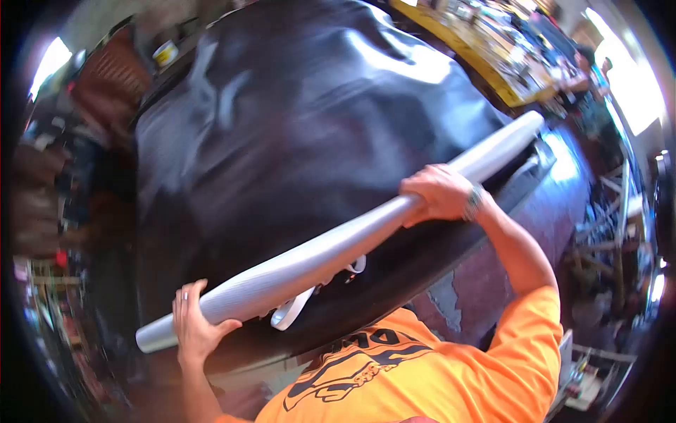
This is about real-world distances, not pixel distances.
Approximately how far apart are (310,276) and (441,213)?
0.762 feet

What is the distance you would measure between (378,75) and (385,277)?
18.23 inches

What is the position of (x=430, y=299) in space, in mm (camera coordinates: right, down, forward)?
(612, 625, 1312)

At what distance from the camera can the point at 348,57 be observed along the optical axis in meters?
0.483

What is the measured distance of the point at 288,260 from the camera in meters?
0.324

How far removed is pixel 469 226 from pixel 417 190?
0.540 ft

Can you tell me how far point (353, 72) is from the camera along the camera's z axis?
1.482 ft

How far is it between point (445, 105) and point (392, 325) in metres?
0.554

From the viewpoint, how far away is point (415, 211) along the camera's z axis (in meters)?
0.354

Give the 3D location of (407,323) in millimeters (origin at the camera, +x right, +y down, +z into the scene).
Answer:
(162, 285, 466)

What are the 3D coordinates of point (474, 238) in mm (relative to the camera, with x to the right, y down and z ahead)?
(276, 61, 388)

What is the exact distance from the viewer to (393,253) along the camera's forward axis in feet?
1.413

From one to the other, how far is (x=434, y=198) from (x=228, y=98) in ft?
1.744

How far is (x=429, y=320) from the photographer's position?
4.126 feet

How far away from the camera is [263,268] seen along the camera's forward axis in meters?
0.332

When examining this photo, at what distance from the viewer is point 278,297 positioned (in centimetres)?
32.2

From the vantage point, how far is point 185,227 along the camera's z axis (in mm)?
347
